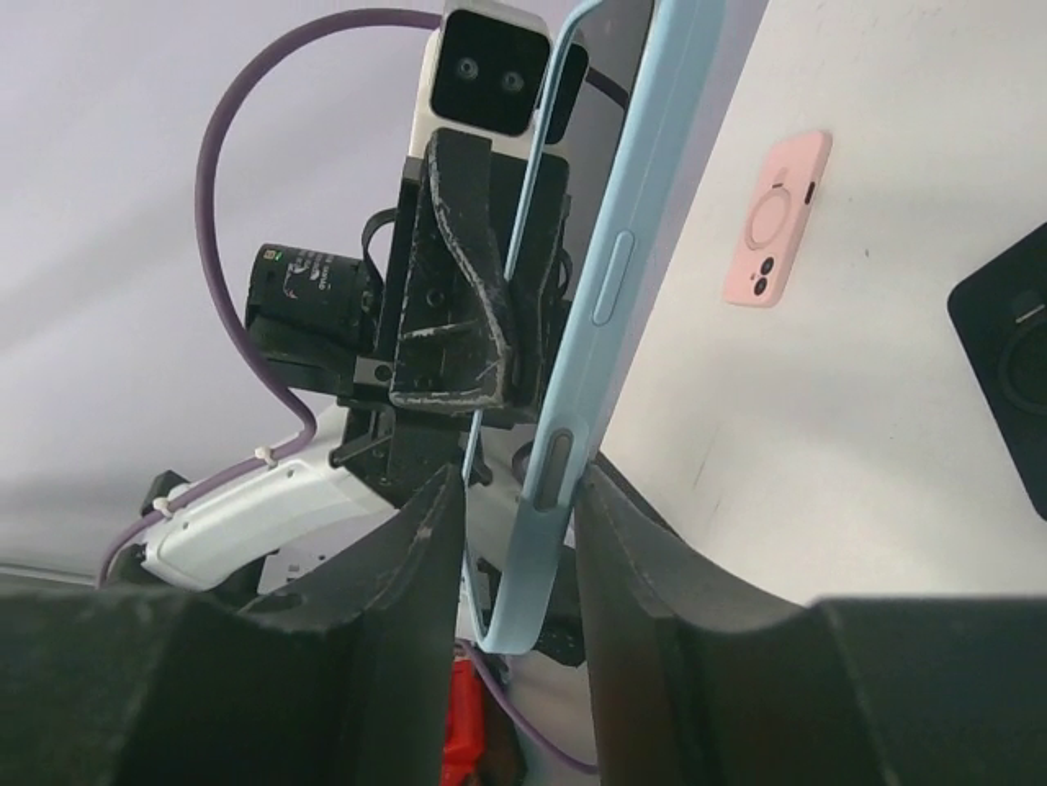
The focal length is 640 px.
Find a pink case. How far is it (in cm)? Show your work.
Location: (776, 220)
Edge pixels: (748, 305), (803, 135)
Size in pixels = √((803 - 748)² + (305 - 135)²) = 179 px
Physical size ≈ 15.1 cm
Depth = focal length · physical size / size in pixels = 640 · 15.1 / 179 = 54.0 cm
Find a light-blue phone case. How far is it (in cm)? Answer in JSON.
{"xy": [684, 25], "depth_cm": 10.2}
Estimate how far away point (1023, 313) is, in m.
0.327
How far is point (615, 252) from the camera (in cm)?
11.5
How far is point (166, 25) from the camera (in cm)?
60.9
